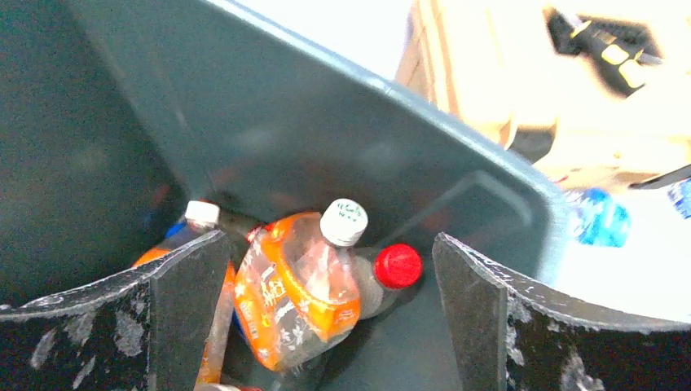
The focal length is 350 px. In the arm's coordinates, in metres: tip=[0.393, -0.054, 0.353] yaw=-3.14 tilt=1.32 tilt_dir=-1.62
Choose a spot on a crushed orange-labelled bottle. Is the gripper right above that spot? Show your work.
Crushed orange-labelled bottle: pixel (297, 285)
Where the gripper would land: (304, 288)
Error right in the picture ≈ -0.005 m
Error up in the picture ≈ 0.003 m
Picture right, in the arm's axes = (cos(yaw), sin(yaw)) = (cos(-3.14), sin(-3.14)) = (-1.000, -0.002)
Picture up, in the arm's axes = (-sin(yaw), cos(yaw)) = (0.002, -1.000)
Move = error right * picture right + error up * picture up = -0.005 * (-1.000, -0.002) + 0.003 * (0.002, -1.000) = (0.005, -0.003) m
Goal = tip + move = (0.393, -0.054) + (0.005, -0.003) = (0.398, -0.057) m
Length of the move = sqrt(0.005^2 + (-0.003)^2) = 0.006 m
Lined up (within 0.02 m)? 0.006 < 0.02, so yes
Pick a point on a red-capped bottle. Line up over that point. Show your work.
Red-capped bottle: pixel (398, 265)
Where the gripper would land: (304, 288)
Error right in the picture ≈ 0.065 m
Error up in the picture ≈ 0.015 m
Picture right, in the arm's axes = (cos(yaw), sin(yaw)) = (cos(-3.14), sin(-3.14)) = (-1.000, -0.002)
Picture up, in the arm's axes = (-sin(yaw), cos(yaw)) = (0.002, -1.000)
Move = error right * picture right + error up * picture up = 0.065 * (-1.000, -0.002) + 0.015 * (0.002, -1.000) = (-0.065, -0.015) m
Goal = tip + move = (0.393, -0.054) + (-0.065, -0.015) = (0.328, -0.069) m
Length of the move = sqrt((-0.065)^2 + (-0.015)^2) = 0.067 m
Lined up to begin with (within 0.02 m)? 0.067 >= 0.02, so no
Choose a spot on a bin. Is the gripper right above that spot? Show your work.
Bin: pixel (325, 138)
Where the gripper would land: (304, 288)
Error right in the picture ≈ 0.002 m
Error up in the picture ≈ 0.080 m
Picture right, in the arm's axes = (cos(yaw), sin(yaw)) = (cos(-3.14), sin(-3.14)) = (-1.000, -0.002)
Picture up, in the arm's axes = (-sin(yaw), cos(yaw)) = (0.002, -1.000)
Move = error right * picture right + error up * picture up = 0.002 * (-1.000, -0.002) + 0.080 * (0.002, -1.000) = (-0.002, -0.080) m
Goal = tip + move = (0.393, -0.054) + (-0.002, -0.080) = (0.391, -0.134) m
Length of the move = sqrt((-0.002)^2 + (-0.080)^2) = 0.080 m
Lined up (within 0.02 m)? 0.080 >= 0.02, so no
